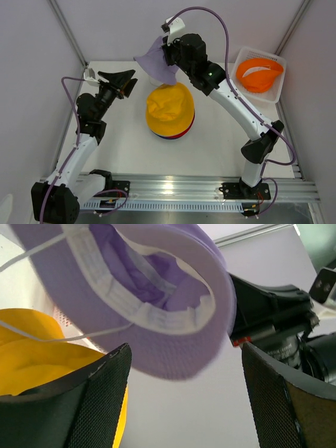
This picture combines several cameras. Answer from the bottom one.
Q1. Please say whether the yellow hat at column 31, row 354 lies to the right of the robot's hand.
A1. No

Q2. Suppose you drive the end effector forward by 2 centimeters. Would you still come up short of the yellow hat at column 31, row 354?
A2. Yes

